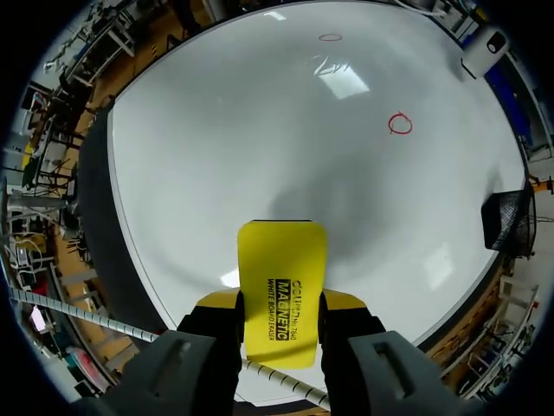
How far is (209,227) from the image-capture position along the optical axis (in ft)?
0.545

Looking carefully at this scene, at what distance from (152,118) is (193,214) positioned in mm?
154

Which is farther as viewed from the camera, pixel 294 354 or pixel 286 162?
pixel 286 162

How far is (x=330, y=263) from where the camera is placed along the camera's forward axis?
15.8 cm

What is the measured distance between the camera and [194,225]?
167mm

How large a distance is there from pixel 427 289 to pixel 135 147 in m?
0.411

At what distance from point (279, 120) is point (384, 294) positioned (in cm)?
20.7

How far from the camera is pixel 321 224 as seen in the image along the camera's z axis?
159 millimetres

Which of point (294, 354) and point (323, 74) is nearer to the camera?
point (294, 354)

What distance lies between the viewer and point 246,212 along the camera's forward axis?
164 mm

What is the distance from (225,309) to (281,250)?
4.1 centimetres

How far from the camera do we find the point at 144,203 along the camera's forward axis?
0.567ft

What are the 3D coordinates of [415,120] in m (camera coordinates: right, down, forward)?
(0.159, -0.110, 0.153)

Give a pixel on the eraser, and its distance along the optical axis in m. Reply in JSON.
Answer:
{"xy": [283, 291], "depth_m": 0.089}

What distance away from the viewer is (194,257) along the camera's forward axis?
0.547 feet

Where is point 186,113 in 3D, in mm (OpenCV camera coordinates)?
(-112, -116, 172)

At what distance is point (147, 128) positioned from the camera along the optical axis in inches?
6.93
